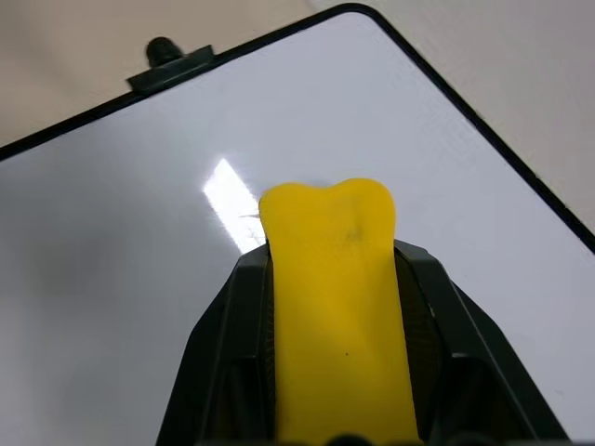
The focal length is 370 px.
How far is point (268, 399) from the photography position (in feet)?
0.215

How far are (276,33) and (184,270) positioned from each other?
95 mm

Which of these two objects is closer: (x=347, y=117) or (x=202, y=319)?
(x=202, y=319)

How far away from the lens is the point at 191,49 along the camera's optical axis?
133mm

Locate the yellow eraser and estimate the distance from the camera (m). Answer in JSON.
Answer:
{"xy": [335, 308], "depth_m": 0.085}

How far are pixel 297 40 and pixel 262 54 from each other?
0.049 ft

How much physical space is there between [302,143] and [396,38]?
0.204 feet

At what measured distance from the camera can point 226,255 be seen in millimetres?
110

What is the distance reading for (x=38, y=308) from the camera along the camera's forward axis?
0.099m

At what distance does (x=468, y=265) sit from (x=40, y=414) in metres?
0.121

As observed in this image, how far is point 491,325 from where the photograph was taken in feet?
0.220

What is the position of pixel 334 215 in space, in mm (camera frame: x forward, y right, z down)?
(95, 11, -2)

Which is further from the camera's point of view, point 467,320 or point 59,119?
point 59,119

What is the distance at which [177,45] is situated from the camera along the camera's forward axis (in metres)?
0.134

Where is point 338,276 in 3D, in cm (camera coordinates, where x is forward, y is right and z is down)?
(8.8, 1.1, 1.3)

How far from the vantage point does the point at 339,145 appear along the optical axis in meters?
0.123

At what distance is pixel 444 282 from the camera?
76 mm
